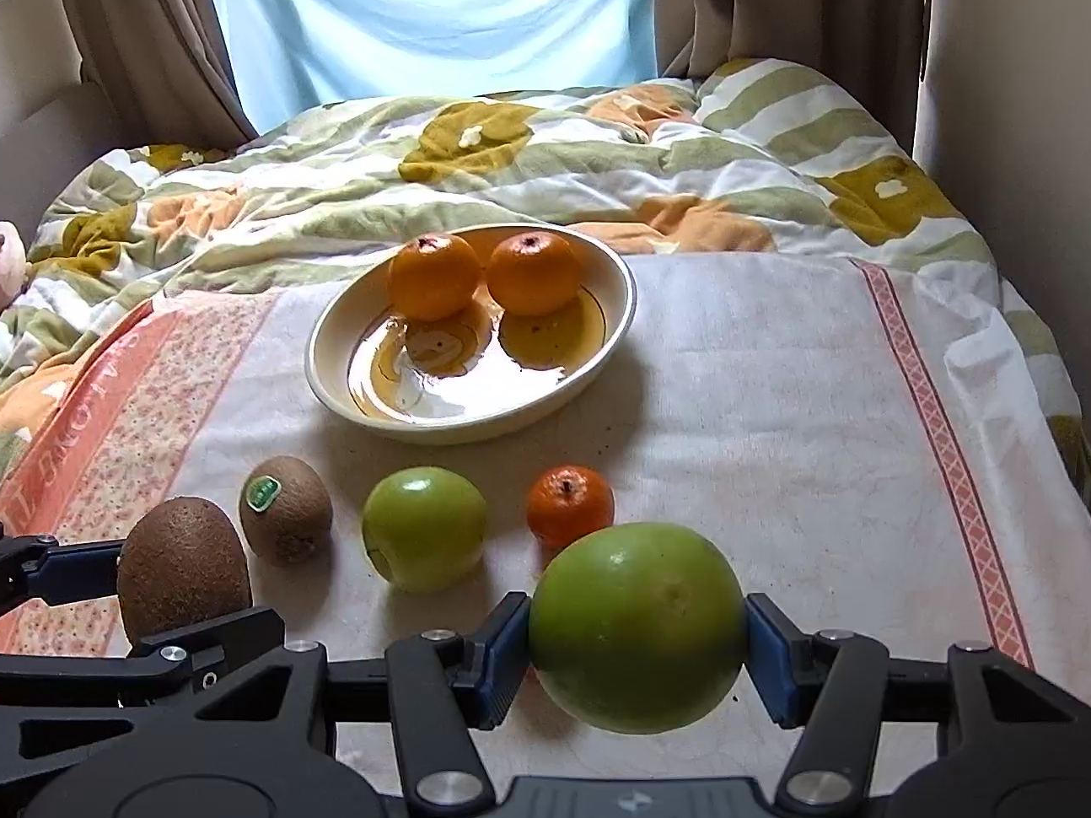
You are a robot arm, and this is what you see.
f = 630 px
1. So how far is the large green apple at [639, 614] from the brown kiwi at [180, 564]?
approx. 13.4cm
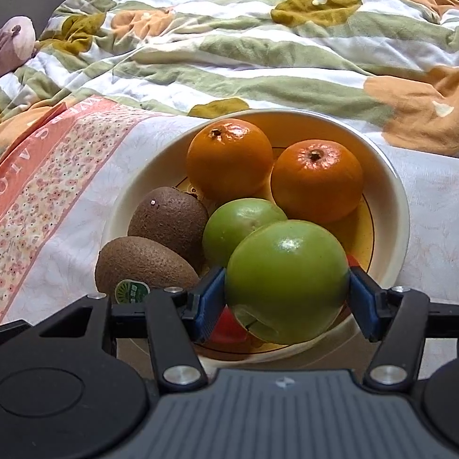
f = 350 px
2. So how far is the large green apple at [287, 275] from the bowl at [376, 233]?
approx. 11.3cm
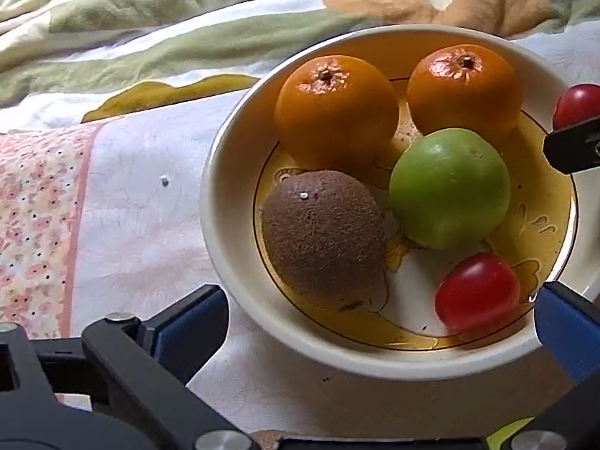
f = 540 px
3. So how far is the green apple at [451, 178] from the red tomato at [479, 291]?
approx. 4.8cm
